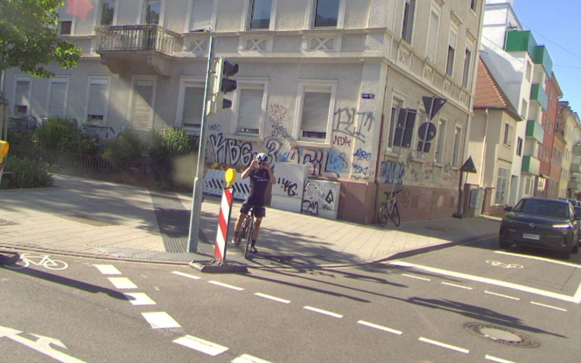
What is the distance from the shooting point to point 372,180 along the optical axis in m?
17.2

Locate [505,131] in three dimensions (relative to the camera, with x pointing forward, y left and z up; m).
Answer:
(36.86, -14.43, 3.23)

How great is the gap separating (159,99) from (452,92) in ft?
42.2

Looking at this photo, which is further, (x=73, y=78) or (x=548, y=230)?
(x=73, y=78)

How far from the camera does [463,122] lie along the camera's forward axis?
26640mm

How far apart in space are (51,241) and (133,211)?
14.9 feet

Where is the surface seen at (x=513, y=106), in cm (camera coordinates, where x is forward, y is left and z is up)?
(3943, -1594, 522)

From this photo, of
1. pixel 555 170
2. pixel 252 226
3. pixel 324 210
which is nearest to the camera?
pixel 252 226

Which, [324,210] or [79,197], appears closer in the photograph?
[79,197]

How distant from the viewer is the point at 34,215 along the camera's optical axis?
33.8ft

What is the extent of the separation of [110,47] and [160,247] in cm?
1570

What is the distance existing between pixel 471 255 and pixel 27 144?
710 inches

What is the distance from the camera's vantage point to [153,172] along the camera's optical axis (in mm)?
19024

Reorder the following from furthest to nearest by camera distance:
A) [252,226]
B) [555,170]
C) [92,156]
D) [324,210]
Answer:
[555,170] → [92,156] → [324,210] → [252,226]

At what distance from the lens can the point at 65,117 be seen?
23.3 m

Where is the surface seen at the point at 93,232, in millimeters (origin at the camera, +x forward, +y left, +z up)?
(9336, 3545, -874)

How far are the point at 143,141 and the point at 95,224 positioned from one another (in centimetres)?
1016

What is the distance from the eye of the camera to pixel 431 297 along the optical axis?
8012mm

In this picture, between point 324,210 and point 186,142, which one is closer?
point 324,210

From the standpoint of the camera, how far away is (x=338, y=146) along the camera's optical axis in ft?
57.5

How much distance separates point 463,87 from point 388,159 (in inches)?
362

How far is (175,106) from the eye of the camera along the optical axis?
20526 millimetres

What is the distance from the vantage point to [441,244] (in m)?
14.9
